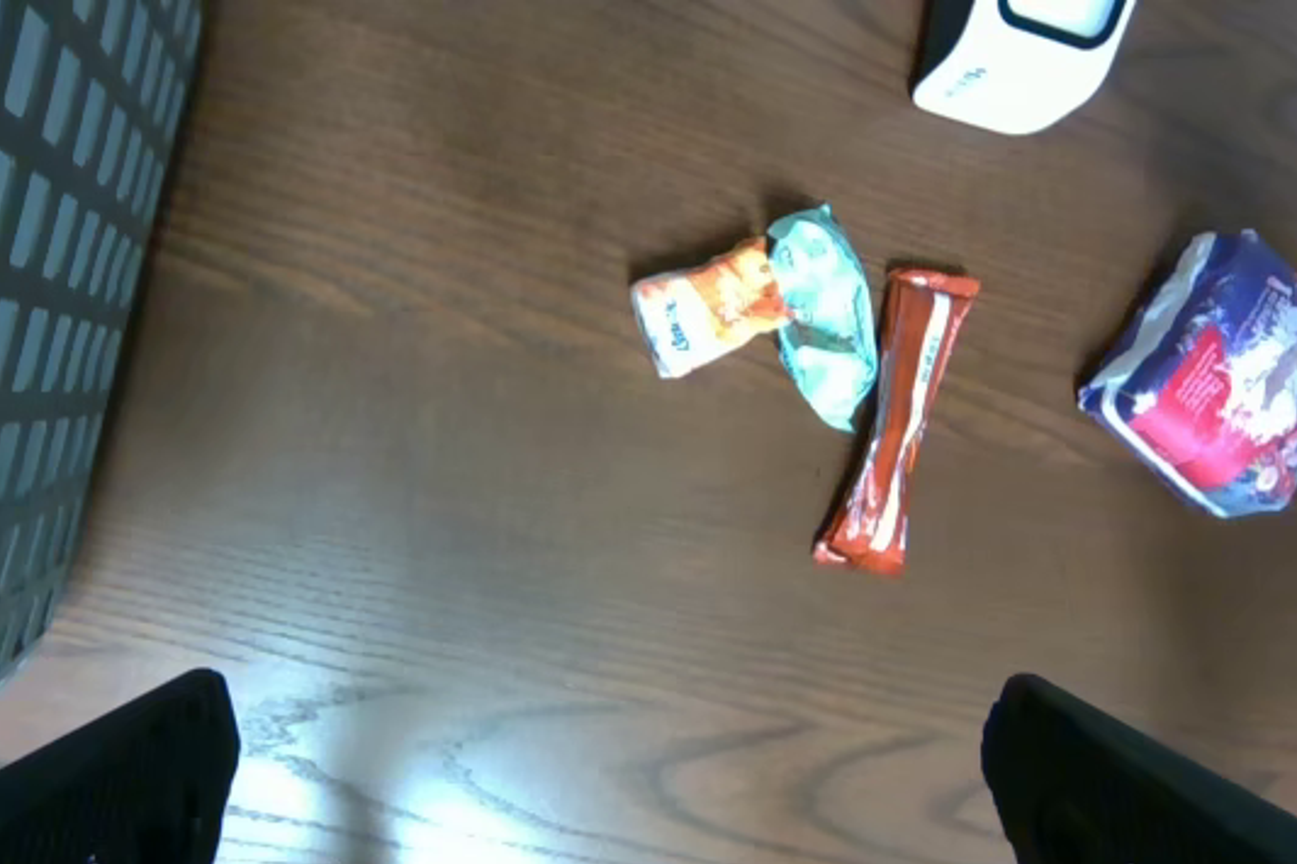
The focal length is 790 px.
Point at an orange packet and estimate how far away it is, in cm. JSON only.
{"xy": [930, 295], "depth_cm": 44.6}
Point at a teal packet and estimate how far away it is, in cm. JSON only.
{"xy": [818, 268], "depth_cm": 40.0}
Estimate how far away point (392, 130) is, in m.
0.400
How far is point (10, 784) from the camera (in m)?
0.066
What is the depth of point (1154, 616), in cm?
51.1
